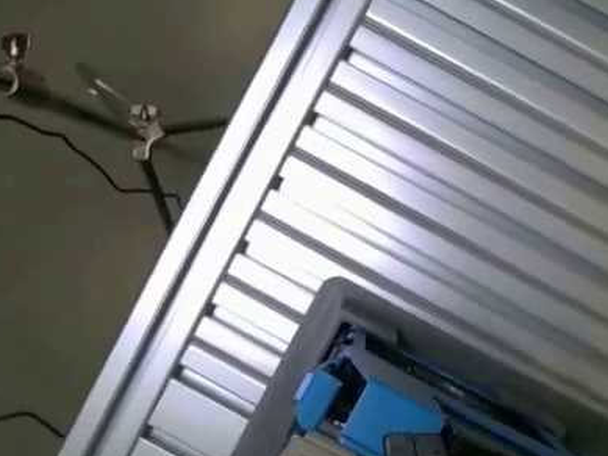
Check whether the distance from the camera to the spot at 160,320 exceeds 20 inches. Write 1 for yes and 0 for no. 0
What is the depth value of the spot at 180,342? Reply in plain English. Looking through the camera, the spot at 180,342 is about 13.8 inches away.
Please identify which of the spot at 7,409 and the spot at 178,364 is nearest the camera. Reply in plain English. In this photo, of the spot at 7,409 and the spot at 178,364, the one closer to the camera is the spot at 178,364.
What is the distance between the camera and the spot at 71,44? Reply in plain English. The z-distance from the camera to the spot at 71,44 is 53.5 inches.
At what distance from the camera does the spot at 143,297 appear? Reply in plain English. The distance between the lens and the spot at 143,297 is 14.0 inches.
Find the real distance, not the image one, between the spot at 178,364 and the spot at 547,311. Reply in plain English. A straight line from the spot at 178,364 to the spot at 547,311 would be 8.2 inches long.
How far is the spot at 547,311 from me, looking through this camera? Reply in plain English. From the lens, the spot at 547,311 is about 12.8 inches away.
